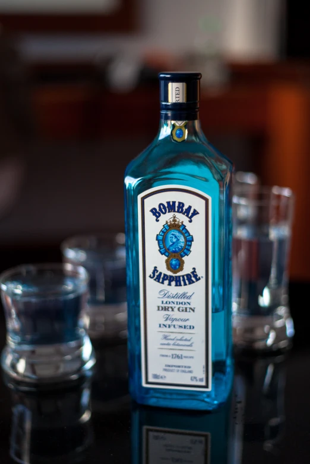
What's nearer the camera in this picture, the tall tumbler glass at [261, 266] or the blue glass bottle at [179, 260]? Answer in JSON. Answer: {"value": "blue glass bottle"}
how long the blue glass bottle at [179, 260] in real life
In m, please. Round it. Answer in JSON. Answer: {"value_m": 0.28}
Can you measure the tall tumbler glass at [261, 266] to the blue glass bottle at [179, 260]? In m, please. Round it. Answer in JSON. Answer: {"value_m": 0.17}
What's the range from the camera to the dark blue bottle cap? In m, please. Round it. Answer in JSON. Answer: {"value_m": 0.81}
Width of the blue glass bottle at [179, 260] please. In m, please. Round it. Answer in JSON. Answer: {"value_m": 0.09}
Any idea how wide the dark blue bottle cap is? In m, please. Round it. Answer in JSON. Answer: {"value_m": 0.04}
